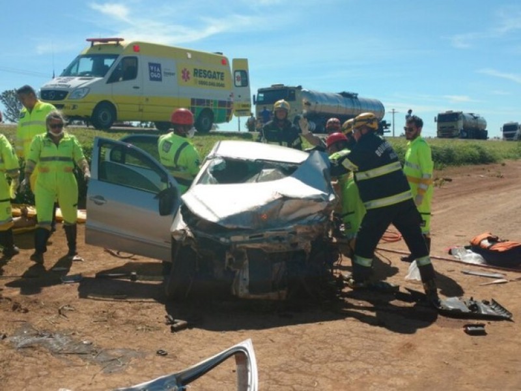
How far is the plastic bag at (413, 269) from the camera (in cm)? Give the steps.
Endpoints: (414, 260), (414, 281)
True size ≈ 25.8 cm
Size in the image = 281 - 260 = 21 px
Focal length ≈ 620 px
Depth = focal length · true size / size in the image = 620 · 25.8 / 21 = 761.7 cm
